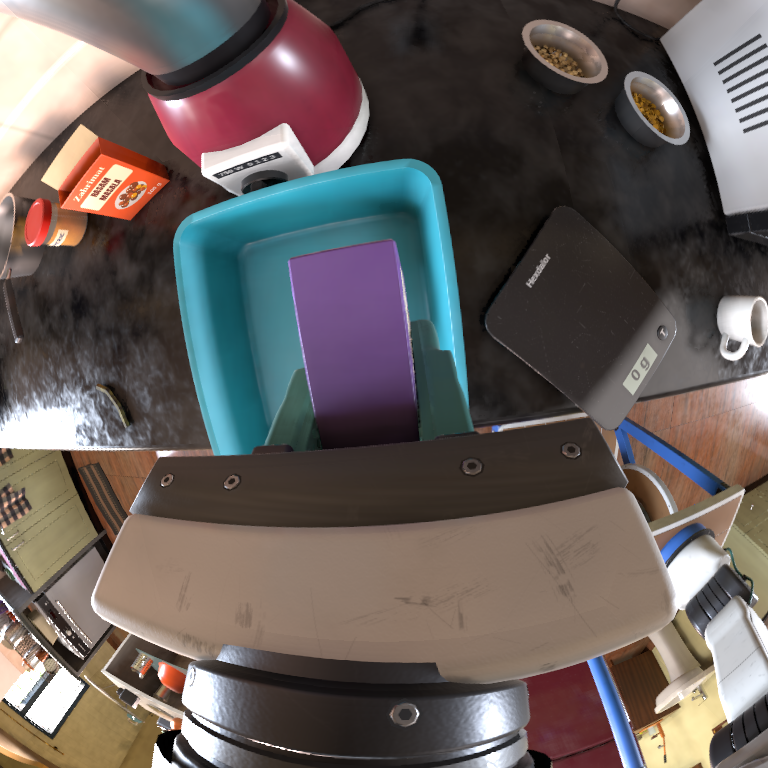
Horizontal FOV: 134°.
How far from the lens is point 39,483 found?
1231mm

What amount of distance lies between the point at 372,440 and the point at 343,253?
55 mm

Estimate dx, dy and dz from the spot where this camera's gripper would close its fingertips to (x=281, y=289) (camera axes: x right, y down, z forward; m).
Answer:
(-0.106, -0.083, 0.177)

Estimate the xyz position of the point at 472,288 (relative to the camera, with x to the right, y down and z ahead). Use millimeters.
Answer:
(90, -98, 317)

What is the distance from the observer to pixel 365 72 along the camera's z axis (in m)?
0.26

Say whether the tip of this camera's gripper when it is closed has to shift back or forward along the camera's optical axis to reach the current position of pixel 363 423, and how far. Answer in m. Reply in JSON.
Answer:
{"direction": "back", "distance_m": 0.055}

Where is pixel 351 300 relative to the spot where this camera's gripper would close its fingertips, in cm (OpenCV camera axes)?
(-0.6, -0.5, -6.3)

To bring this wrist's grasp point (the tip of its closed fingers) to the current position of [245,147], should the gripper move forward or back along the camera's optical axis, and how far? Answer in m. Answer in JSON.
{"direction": "forward", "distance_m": 0.041}

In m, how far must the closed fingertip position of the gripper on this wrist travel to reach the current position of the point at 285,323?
0.22

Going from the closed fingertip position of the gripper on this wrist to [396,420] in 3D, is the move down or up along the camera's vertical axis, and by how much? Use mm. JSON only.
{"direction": "down", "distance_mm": 29}

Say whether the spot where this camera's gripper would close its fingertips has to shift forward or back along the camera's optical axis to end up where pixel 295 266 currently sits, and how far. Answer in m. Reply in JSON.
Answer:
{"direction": "back", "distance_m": 0.065}

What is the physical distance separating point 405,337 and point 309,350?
0.091 ft

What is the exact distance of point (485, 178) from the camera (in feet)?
0.94

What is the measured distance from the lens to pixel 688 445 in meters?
1.24

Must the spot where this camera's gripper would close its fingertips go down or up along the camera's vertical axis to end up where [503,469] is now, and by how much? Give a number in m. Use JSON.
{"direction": "down", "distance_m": 0.034}

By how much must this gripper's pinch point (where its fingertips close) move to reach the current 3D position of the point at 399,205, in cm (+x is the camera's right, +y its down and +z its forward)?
(1.8, -15.2, 13.0)

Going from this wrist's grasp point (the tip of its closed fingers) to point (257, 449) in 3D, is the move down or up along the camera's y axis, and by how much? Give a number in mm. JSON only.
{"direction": "down", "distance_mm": 37}

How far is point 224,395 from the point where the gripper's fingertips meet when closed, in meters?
0.21

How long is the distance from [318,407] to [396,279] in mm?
44

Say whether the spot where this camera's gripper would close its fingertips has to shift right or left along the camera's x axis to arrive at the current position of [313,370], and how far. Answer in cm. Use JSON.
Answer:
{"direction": "left", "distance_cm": 1.8}
